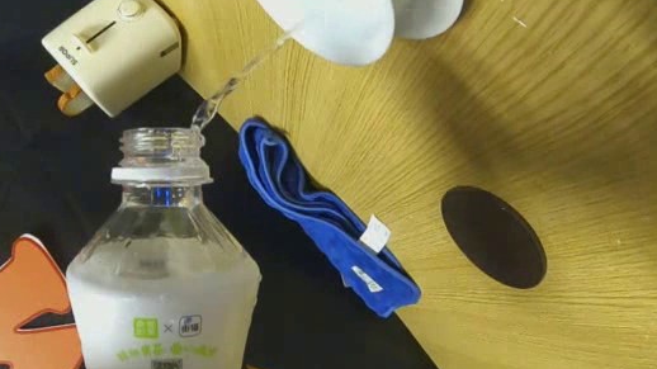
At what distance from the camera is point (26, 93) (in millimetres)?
515

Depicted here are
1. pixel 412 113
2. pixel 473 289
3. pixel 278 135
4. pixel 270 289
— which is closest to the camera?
pixel 412 113

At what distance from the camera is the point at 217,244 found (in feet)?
0.346

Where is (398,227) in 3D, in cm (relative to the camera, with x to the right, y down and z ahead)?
(6.9, 4.4, 38.5)

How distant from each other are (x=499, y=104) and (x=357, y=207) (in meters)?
0.265

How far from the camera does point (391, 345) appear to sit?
60.2 centimetres

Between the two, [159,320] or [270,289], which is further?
[270,289]

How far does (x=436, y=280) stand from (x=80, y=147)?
0.568m

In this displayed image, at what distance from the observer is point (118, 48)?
17.04 inches

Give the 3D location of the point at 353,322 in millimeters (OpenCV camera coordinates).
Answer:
(51, 234, 596)

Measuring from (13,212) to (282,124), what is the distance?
1.518 feet

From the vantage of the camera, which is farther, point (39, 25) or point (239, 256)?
point (39, 25)

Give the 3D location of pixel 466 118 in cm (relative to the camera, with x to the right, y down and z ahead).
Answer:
(7.6, -3.9, 20.7)

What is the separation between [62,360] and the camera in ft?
1.450

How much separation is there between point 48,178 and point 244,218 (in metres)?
0.329

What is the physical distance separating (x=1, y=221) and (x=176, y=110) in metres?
0.365

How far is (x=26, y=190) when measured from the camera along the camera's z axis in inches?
20.28

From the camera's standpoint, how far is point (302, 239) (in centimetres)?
61.5

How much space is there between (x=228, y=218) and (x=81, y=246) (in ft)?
0.762

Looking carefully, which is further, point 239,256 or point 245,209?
point 245,209

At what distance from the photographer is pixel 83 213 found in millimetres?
534

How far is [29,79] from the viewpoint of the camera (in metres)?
0.513

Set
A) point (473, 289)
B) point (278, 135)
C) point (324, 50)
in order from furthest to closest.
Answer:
1. point (278, 135)
2. point (473, 289)
3. point (324, 50)
